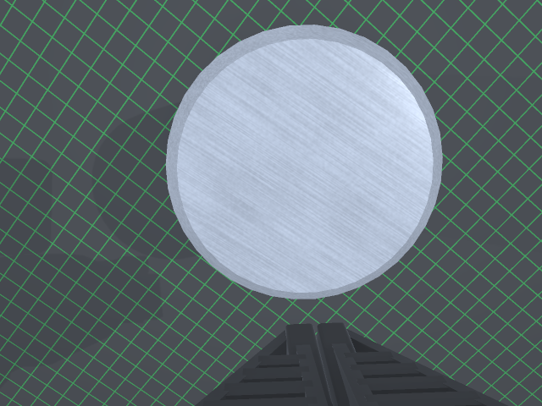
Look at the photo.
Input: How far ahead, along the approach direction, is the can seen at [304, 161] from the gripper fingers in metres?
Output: roughly 0.026m
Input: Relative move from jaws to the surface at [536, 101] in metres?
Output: right: 0.132m, up: 0.052m, forward: 0.131m
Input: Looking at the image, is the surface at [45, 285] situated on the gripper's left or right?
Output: left
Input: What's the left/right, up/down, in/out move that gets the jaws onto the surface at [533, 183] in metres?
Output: right: 0.137m, up: 0.010m, forward: 0.131m
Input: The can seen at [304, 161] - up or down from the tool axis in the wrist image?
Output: up
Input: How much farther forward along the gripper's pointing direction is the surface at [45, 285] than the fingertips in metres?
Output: roughly 0.142m
